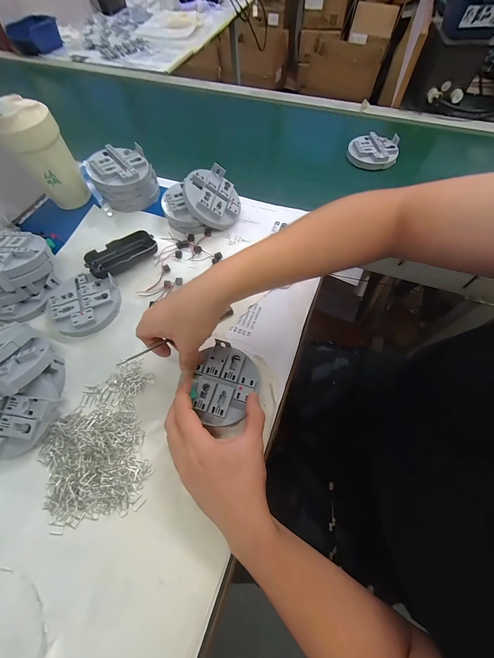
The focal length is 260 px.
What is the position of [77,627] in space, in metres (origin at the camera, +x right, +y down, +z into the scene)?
(-0.159, 0.280, 0.239)

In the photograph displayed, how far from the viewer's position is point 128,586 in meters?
0.252

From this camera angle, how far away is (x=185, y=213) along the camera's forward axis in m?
0.440

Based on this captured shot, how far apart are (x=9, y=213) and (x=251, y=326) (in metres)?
0.484

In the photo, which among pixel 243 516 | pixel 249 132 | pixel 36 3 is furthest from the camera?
pixel 36 3

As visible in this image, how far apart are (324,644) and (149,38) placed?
1487 millimetres

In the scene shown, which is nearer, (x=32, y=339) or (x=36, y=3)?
(x=32, y=339)

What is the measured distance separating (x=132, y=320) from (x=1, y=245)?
0.210 m

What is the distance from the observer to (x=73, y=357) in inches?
14.43

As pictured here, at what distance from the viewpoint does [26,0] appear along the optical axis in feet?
3.527

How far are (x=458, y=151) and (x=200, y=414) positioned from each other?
2.875 feet

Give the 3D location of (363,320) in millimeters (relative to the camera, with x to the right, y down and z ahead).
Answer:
(534, -41, 1164)

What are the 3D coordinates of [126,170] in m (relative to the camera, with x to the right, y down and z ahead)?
(-0.206, -0.271, 0.438)

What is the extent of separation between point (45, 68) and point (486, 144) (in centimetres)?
136.6

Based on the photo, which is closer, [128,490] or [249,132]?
[128,490]

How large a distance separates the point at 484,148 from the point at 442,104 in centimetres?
15.0

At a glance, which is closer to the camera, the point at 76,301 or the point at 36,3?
the point at 76,301

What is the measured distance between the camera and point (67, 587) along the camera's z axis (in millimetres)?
255

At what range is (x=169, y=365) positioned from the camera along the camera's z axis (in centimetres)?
35.5

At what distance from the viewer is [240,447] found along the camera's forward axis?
0.259 metres

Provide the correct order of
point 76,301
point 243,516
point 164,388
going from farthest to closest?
point 76,301, point 164,388, point 243,516

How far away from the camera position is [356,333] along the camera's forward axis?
0.865 m

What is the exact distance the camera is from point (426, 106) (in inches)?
24.45
